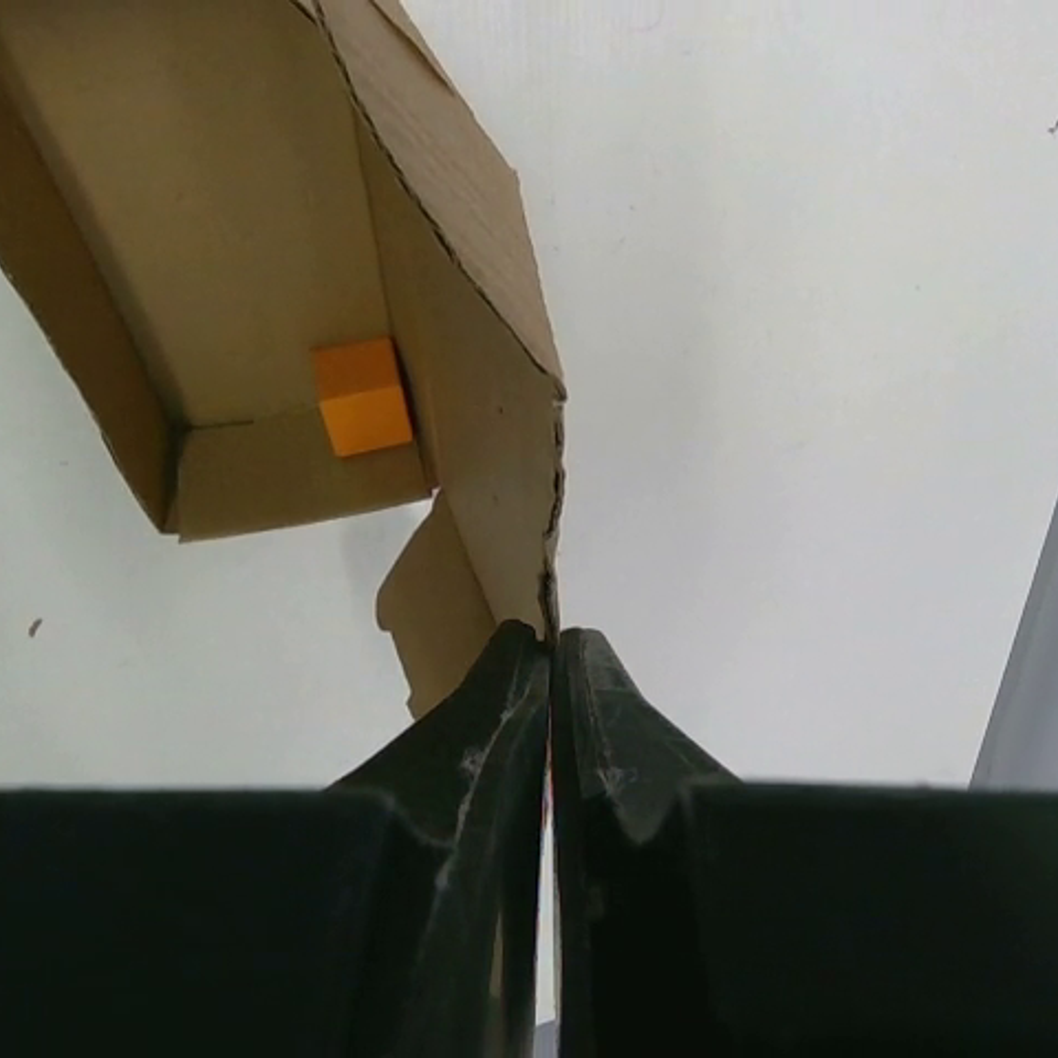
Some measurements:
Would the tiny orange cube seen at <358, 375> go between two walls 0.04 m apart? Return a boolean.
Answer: True
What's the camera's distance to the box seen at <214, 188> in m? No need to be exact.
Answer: 0.27
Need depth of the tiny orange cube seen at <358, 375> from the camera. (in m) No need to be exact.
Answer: 0.30
